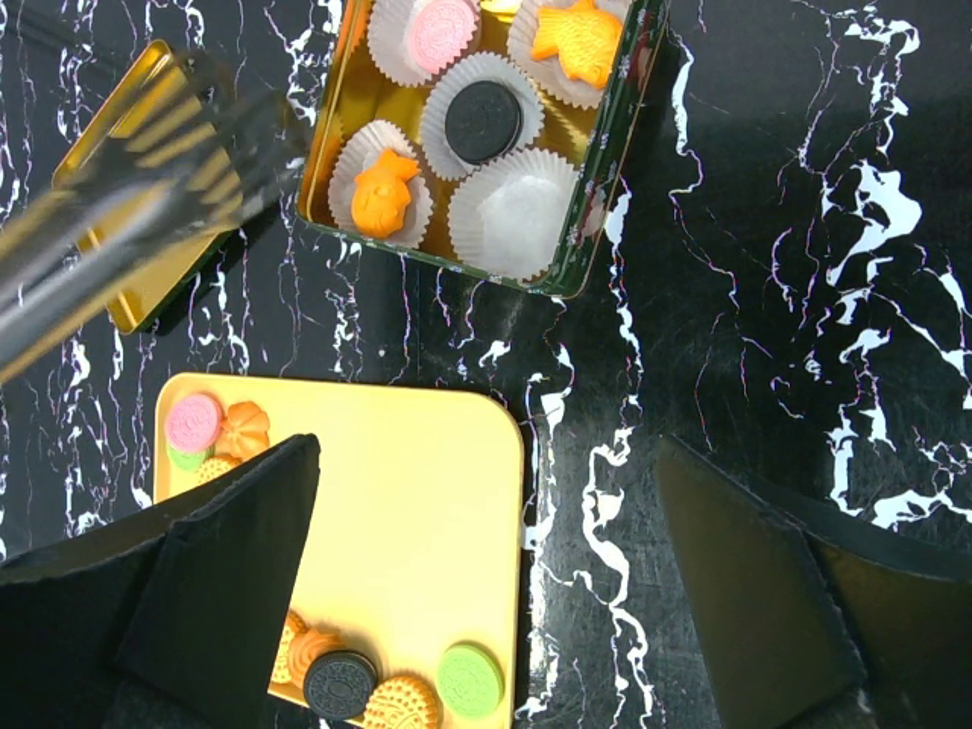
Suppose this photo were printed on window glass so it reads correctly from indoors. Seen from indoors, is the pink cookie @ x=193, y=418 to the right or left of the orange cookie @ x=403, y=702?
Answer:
left
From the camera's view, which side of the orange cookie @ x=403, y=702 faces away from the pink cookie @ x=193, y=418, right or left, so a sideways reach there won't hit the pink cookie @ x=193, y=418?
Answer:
right
